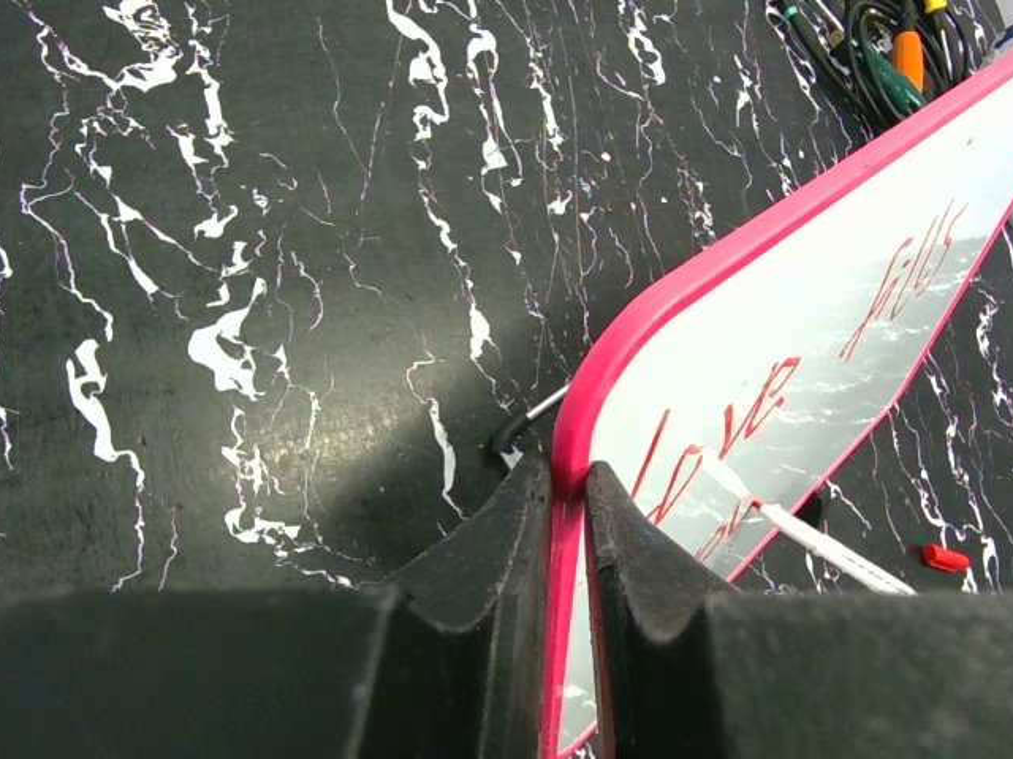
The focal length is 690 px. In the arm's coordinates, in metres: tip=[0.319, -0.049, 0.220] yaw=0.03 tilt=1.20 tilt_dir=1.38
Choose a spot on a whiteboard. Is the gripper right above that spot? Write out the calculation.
Whiteboard: at (749, 367)
Going straight down, the gripper lands at: (359, 521)
Error right in the image ≈ 0.058 m
Error up in the image ≈ 0.032 m
Image right, in the arm's axes = (cos(yaw), sin(yaw)) = (cos(0.03), sin(0.03)) = (1.000, 0.030)
Image up, in the arm's axes = (-sin(yaw), cos(yaw)) = (-0.030, 1.000)
Move = error right · image right + error up · image up = 0.058 · (1.000, 0.030) + 0.032 · (-0.030, 1.000) = (0.057, 0.034) m
Target = tip + move = (0.319, -0.049) + (0.057, 0.034) = (0.376, -0.015) m
Distance to move = √(0.057² + 0.034²) = 0.066 m
Lined up (within 0.02 m)? 0.066 ≥ 0.02, so no
